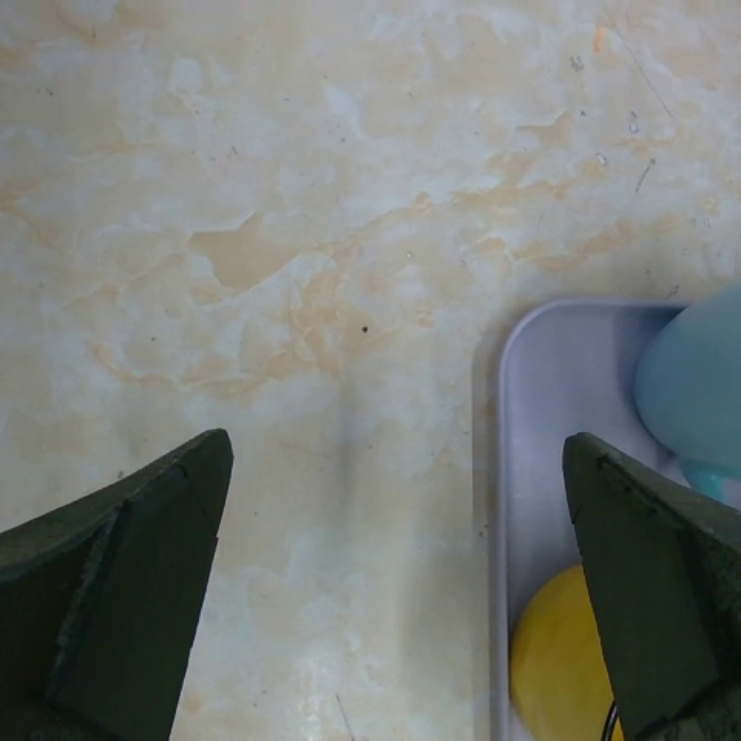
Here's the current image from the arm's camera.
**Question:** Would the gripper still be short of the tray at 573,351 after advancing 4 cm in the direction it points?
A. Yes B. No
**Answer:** A

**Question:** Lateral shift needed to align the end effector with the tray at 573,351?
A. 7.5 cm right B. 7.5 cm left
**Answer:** A

